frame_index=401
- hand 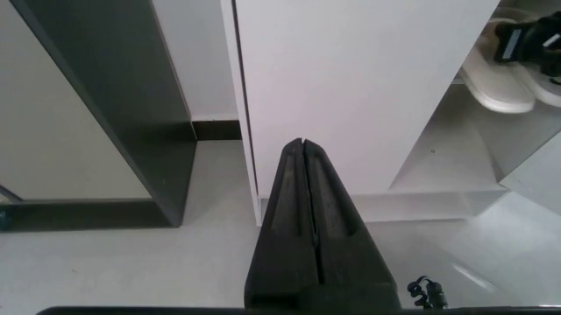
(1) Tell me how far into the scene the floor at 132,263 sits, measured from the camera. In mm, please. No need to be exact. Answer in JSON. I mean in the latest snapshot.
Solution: {"estimate_mm": 657}
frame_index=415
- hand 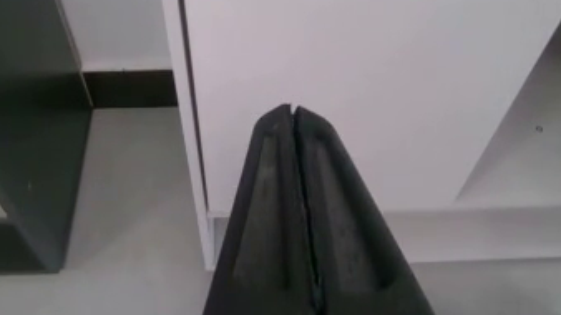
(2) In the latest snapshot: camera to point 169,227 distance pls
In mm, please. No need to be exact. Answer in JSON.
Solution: {"estimate_mm": 735}
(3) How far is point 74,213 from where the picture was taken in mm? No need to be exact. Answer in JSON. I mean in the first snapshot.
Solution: {"estimate_mm": 701}
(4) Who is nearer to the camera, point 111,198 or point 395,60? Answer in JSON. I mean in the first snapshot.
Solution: {"estimate": "point 395,60"}
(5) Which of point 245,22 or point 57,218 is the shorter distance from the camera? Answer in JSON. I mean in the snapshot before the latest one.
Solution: {"estimate": "point 245,22"}
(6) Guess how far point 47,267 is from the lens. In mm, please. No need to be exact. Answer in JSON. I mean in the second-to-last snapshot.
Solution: {"estimate_mm": 651}
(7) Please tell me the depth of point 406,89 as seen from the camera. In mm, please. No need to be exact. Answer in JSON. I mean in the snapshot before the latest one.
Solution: {"estimate_mm": 377}
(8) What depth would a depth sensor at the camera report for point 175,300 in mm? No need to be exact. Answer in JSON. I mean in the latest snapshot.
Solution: {"estimate_mm": 679}
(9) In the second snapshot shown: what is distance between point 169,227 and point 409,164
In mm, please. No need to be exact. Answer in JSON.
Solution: {"estimate_mm": 352}
